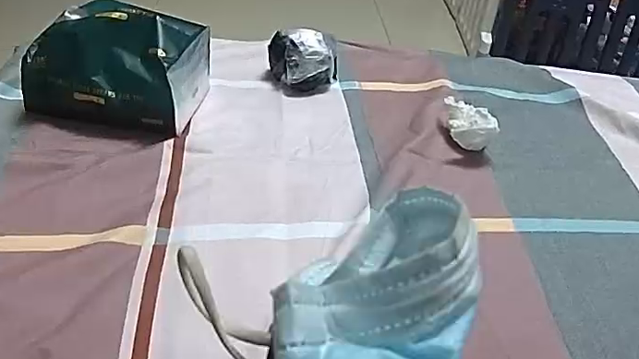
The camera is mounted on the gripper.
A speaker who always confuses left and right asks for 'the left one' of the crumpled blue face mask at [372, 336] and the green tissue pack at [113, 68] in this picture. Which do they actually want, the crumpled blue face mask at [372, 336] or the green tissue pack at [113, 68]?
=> the crumpled blue face mask
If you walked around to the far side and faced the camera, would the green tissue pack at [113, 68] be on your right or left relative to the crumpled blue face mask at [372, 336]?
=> right
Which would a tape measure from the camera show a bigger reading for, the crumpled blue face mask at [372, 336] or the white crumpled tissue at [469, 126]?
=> the white crumpled tissue
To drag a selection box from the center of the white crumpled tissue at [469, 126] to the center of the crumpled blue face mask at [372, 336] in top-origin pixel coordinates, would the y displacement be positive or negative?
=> positive
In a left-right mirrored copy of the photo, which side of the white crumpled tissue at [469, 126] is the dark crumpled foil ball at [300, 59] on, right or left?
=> right
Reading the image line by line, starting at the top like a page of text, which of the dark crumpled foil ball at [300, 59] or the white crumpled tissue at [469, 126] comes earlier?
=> the dark crumpled foil ball
